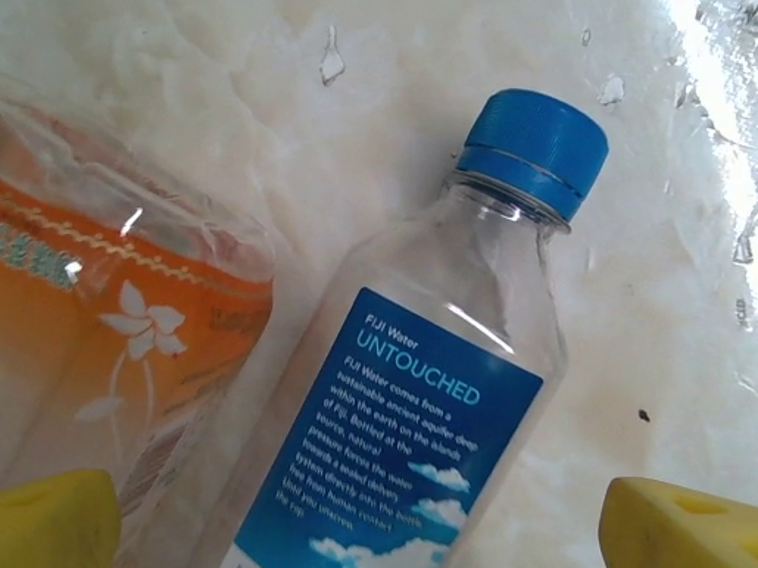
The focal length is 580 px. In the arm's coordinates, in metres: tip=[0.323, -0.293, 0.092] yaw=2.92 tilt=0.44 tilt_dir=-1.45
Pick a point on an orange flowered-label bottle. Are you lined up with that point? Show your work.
Orange flowered-label bottle: at (71, 290)
Where the gripper would land: (376, 465)
Offset right in the image ≈ -0.051 m
Offset up in the image ≈ 0.034 m
Image right, in the arm's axes = (cos(yaw), sin(yaw)) = (cos(2.92), sin(2.92)) = (-0.976, 0.220)
Image up, in the arm's axes = (-sin(yaw), cos(yaw)) = (-0.220, -0.976)
Move = offset right × image right + offset up × image up = -0.051 × (-0.976, 0.220) + 0.034 × (-0.220, -0.976) = (0.042, -0.044) m
Goal = tip + move = (0.323, -0.293) + (0.042, -0.044) = (0.365, -0.337) m
Length of the move = √(0.042² + (-0.044)²) = 0.061 m
Lined up (within 0.02 m)? 0.061 ≥ 0.02, so no
